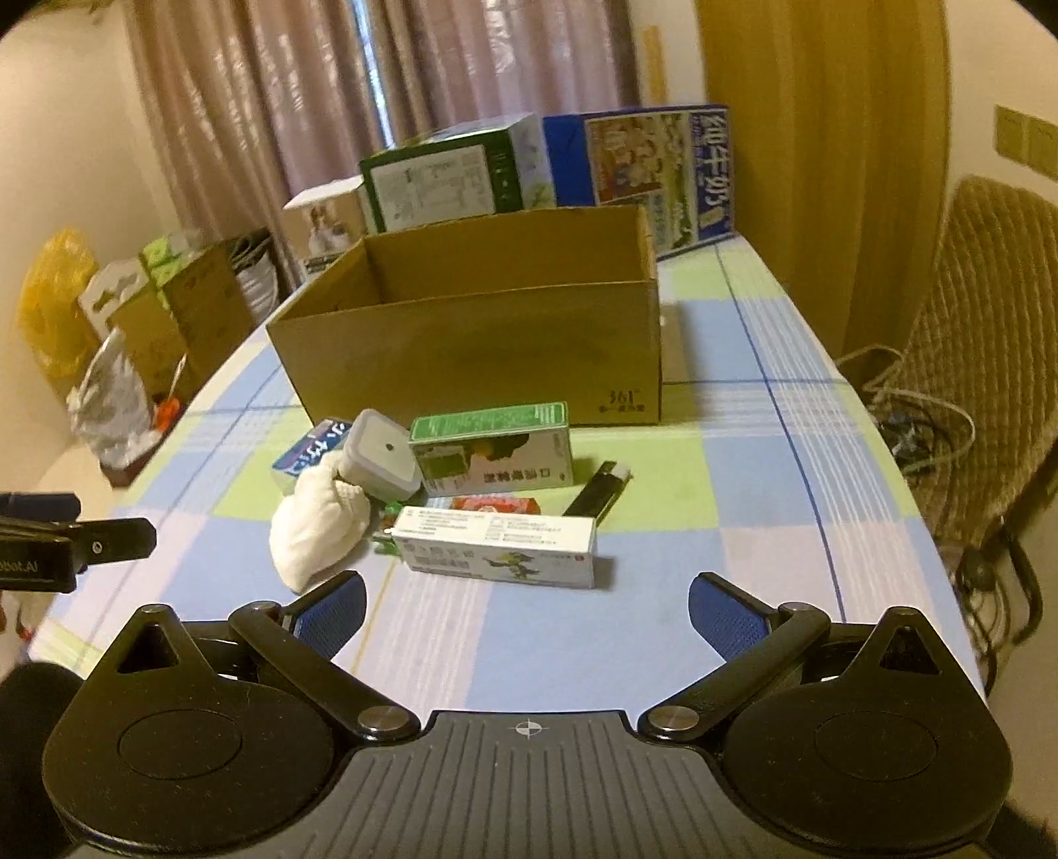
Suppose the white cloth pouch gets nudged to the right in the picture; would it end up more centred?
Yes.
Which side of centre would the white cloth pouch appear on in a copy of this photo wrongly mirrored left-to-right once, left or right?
Right.
